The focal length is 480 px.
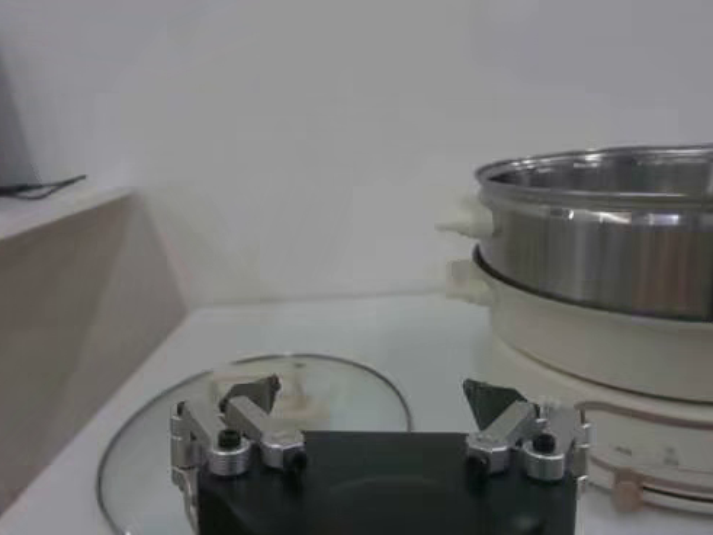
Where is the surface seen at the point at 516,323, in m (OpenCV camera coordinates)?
(0.121, 0.042, 0.361)

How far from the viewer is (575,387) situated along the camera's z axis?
1.072 ft

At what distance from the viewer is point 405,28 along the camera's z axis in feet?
2.095

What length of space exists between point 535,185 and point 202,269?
50.7 centimetres

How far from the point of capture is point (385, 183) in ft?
2.279

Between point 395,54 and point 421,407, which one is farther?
point 395,54

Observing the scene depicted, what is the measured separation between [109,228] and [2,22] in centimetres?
31.5

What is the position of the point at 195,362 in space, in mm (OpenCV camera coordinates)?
(-202, 119, 597)

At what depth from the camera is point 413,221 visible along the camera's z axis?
70.6 centimetres

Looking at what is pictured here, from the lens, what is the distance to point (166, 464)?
1.395 ft

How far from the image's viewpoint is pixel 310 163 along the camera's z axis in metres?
0.695

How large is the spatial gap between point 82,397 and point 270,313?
1.388 feet

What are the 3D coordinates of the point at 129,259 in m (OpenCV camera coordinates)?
(-0.360, -0.013, 0.756)

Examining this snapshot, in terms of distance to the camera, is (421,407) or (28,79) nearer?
(421,407)

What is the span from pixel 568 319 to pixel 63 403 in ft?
2.899

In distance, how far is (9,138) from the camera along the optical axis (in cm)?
71.7

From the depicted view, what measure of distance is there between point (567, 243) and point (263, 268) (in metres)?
0.516

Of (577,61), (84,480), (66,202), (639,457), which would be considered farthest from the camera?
(577,61)

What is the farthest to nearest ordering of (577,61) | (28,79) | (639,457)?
(28,79) → (577,61) → (639,457)

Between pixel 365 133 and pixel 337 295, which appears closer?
pixel 365 133

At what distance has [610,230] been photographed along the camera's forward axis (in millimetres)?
286

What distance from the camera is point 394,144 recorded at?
2.229 feet

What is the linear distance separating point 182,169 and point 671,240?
0.634 metres
